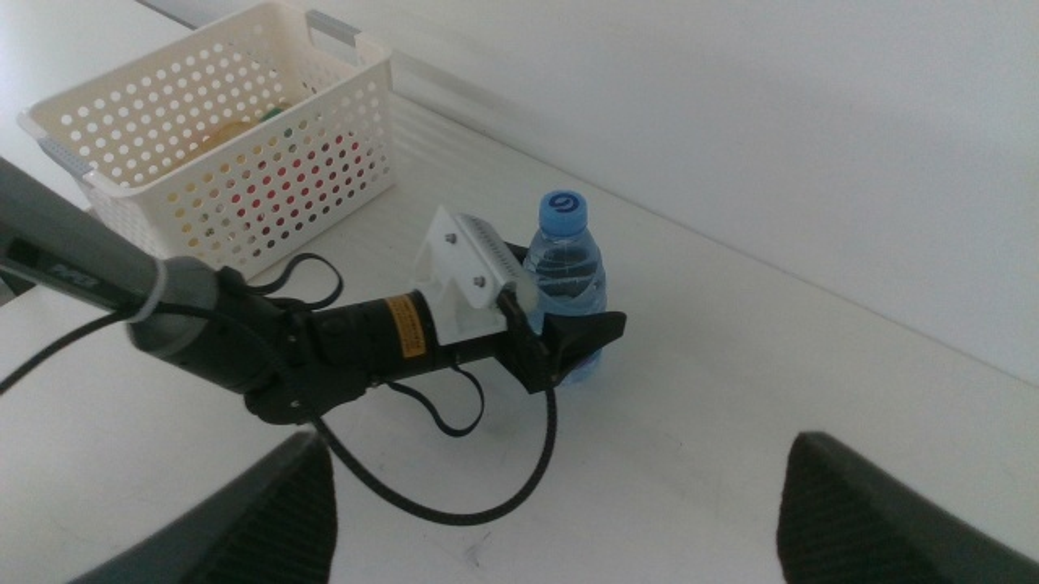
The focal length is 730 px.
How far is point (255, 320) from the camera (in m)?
0.402
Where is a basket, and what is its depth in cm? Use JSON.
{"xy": [211, 197], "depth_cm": 56.5}
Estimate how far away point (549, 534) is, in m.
0.495
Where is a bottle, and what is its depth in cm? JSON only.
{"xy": [564, 260], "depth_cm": 49.2}
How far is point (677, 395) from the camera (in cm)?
57.2
